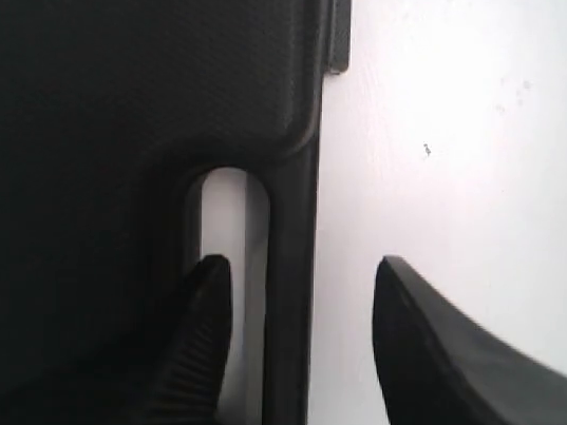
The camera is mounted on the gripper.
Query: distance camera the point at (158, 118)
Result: About 0.133 m.
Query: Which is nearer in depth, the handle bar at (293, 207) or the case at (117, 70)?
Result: I'd say the case.
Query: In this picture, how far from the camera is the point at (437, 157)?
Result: Maybe 0.186 m.
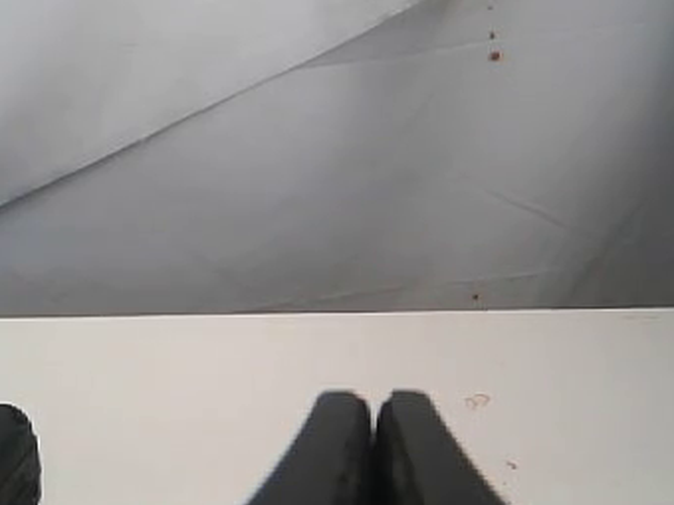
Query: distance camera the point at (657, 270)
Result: About 1.001 m.
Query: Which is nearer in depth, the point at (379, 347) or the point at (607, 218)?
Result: I'd say the point at (379, 347).
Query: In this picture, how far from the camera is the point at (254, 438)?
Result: Maybe 0.563 m.
